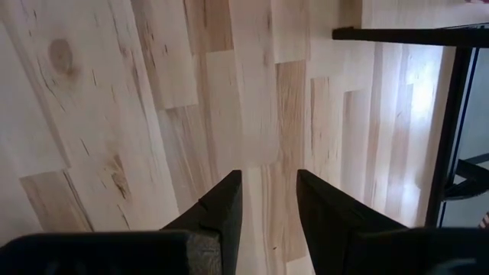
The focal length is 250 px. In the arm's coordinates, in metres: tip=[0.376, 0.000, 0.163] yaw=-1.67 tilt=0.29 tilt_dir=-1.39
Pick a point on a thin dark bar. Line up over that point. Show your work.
Thin dark bar: at (457, 37)
Going straight down, the gripper lands at: (216, 113)
Error right in the image: about 0.138 m
Error up in the image: about 0.067 m
Image right, in the arm's axes = (cos(yaw), sin(yaw)) = (cos(-1.67), sin(-1.67)) = (-0.099, -0.995)
Image up, in the arm's axes = (-sin(yaw), cos(yaw)) = (0.995, -0.099)
Move = error right * image right + error up * image up = 0.138 * (-0.099, -0.995) + 0.067 * (0.995, -0.099) = (0.053, -0.144) m
Goal = tip + move = (0.376, 0.000) + (0.053, -0.144) = (0.429, -0.144) m
Length of the move = sqrt(0.053^2 + (-0.144)^2) = 0.153 m
Already lined up (within 0.02 m)? 0.153 >= 0.02, so no
